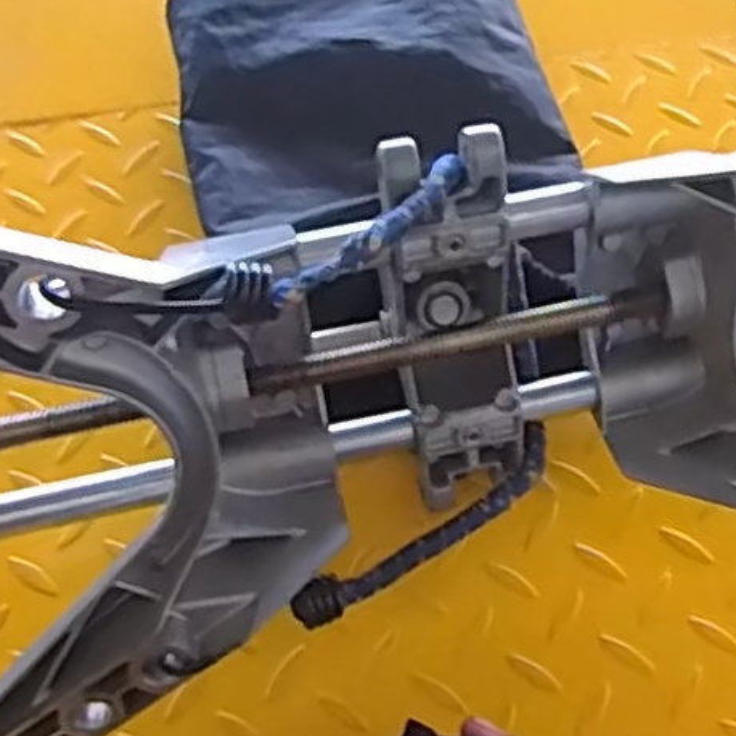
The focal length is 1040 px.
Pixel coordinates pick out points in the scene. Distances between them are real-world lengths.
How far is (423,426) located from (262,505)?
3.02 inches

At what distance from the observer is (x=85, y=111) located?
0.62 m

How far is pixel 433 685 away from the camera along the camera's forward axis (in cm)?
45.0

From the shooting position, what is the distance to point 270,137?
563 millimetres

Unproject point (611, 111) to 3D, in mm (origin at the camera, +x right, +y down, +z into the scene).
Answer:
(147, -154, 616)

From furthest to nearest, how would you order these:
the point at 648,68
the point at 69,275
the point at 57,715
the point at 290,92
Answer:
1. the point at 648,68
2. the point at 290,92
3. the point at 57,715
4. the point at 69,275

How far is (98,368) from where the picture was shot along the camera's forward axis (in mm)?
379

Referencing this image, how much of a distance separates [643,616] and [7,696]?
26.7 cm

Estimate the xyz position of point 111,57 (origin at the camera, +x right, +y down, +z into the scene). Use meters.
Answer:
(-0.154, -0.189, 0.637)

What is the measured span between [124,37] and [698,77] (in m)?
0.35

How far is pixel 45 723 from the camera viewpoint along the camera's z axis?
1.359ft

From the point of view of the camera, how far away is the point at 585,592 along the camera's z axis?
0.47 m

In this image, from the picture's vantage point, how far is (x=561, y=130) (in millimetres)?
566

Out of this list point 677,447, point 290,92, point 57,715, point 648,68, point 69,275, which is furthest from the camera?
point 648,68

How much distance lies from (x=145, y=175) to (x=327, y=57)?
0.404ft

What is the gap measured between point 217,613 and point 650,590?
7.59 inches

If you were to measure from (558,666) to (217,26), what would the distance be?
1.269 feet

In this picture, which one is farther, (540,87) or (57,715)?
(540,87)

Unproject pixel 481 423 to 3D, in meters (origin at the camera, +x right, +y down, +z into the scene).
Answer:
(0.050, 0.024, 0.455)

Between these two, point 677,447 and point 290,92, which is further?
point 290,92

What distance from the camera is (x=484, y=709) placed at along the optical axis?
17.53 inches

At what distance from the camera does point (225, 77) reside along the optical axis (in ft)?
1.86

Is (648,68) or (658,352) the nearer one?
(658,352)
